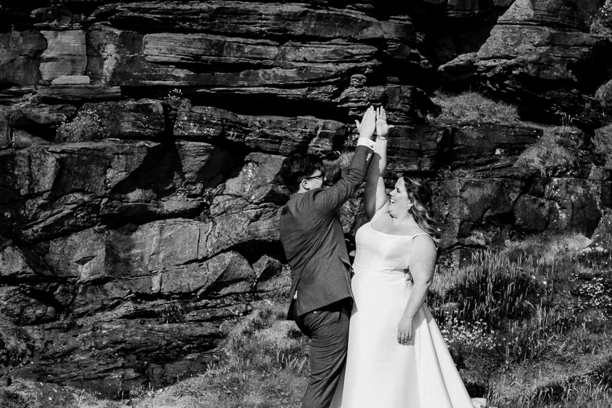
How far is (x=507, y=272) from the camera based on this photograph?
1367 centimetres

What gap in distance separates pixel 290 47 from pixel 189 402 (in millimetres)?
5472

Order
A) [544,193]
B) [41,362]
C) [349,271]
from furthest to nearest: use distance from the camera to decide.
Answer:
[544,193], [41,362], [349,271]

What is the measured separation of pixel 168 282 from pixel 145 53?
10.8 ft

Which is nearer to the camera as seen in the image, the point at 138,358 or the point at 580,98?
the point at 138,358

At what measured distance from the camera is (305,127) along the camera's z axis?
14381 mm

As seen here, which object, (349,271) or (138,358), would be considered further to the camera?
(138,358)

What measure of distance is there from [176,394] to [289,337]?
1.85 meters

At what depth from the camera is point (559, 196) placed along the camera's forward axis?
15049 mm

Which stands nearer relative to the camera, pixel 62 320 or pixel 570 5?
pixel 62 320

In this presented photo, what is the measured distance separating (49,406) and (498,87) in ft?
28.2

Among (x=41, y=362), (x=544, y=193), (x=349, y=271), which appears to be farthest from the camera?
(x=544, y=193)

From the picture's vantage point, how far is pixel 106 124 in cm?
1384

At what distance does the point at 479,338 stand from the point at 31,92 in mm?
7058

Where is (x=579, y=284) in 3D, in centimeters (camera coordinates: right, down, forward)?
(372, 110, 1351)

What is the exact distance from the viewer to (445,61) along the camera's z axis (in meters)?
16.1

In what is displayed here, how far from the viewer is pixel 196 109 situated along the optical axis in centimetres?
1414

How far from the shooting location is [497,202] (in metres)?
14.8

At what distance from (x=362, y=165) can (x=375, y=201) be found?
1.41 feet

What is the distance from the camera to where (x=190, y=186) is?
1404 centimetres

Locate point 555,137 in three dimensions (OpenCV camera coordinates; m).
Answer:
(3.87, -1.03, 15.50)

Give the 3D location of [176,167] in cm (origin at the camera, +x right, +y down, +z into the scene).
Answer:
(-177, -49, 1403)

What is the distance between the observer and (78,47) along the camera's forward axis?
1456cm
